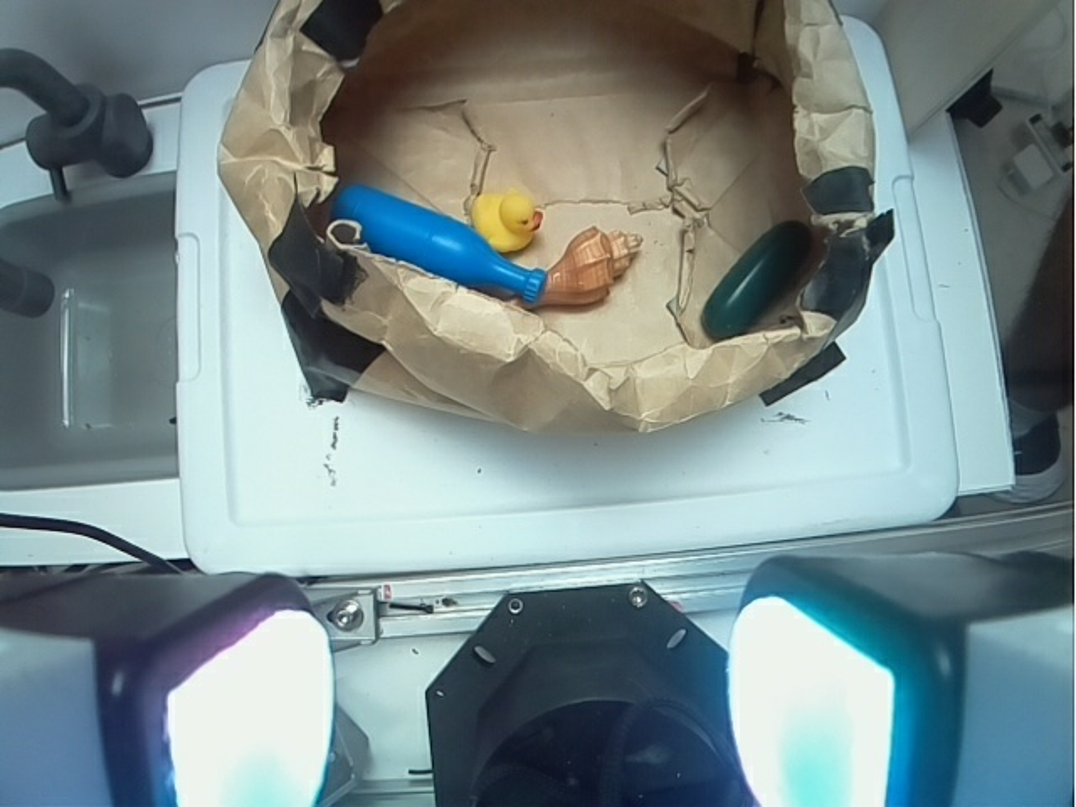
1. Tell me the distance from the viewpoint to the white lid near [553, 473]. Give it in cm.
Maybe 28.9 centimeters.
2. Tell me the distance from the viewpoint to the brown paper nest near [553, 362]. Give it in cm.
Maybe 18.9 centimeters.
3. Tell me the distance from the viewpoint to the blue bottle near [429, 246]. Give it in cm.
Maybe 27.4 centimeters.
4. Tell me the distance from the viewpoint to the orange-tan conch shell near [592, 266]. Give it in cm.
Maybe 27.8 centimeters.
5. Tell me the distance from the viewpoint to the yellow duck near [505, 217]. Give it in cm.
Maybe 28.6 centimeters.
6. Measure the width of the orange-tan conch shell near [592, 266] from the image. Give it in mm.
About 31 millimeters, judging by the image.
